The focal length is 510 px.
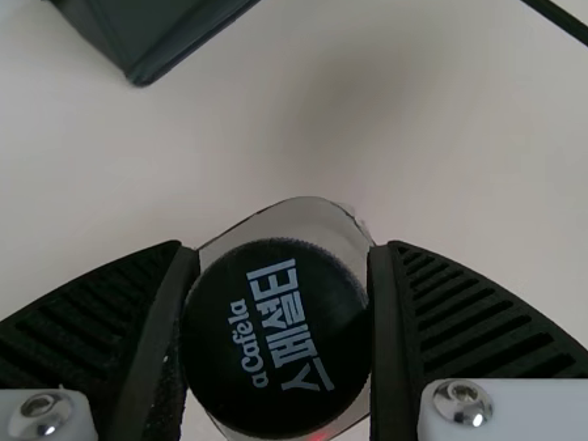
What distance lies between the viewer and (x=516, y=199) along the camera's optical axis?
1.172 ft

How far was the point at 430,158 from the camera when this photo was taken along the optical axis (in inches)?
14.60

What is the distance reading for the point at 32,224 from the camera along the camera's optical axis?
37.2 cm

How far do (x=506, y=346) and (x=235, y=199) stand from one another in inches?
11.72

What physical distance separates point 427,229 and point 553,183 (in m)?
0.10

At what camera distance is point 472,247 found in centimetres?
34.8

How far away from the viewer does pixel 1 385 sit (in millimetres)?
81

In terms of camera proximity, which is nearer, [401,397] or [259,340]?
[401,397]

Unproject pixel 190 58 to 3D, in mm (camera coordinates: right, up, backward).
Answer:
(-82, 130, -410)

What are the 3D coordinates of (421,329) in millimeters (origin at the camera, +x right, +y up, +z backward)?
(23, -20, -94)

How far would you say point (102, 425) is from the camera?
74 millimetres

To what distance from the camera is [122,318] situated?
97mm

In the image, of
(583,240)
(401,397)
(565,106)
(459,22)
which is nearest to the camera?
(401,397)

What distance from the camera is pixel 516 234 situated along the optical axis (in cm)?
34.9

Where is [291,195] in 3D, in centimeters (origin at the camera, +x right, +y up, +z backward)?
(-0.1, 1.8, -36.9)

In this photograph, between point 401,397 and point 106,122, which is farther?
point 106,122

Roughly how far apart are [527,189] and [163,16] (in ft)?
0.97

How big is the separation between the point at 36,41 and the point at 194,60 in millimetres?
134

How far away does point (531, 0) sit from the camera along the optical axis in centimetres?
41.0

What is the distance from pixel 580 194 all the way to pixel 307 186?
0.20 m

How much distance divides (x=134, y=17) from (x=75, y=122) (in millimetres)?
93

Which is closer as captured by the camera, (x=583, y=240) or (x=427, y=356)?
(x=427, y=356)

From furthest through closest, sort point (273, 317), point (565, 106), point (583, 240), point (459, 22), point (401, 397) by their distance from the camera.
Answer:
point (459, 22) → point (565, 106) → point (583, 240) → point (273, 317) → point (401, 397)
